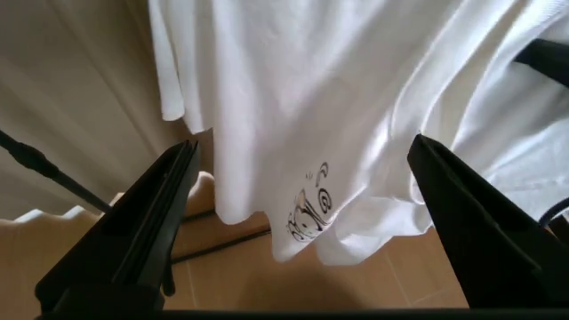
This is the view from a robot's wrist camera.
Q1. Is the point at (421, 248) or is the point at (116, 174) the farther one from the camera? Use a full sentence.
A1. Comparing the point at (421, 248) with the point at (116, 174), the object at greater depth is the point at (421, 248).

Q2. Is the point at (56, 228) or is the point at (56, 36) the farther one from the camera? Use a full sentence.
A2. Comparing the point at (56, 228) with the point at (56, 36), the object at greater depth is the point at (56, 228).

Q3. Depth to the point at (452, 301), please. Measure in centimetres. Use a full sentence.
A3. The scene depth at the point at (452, 301) is 118.2 centimetres.

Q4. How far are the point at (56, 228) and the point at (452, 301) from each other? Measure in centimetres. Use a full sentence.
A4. The point at (452, 301) lies at a distance from the point at (56, 228) of about 172.9 centimetres.

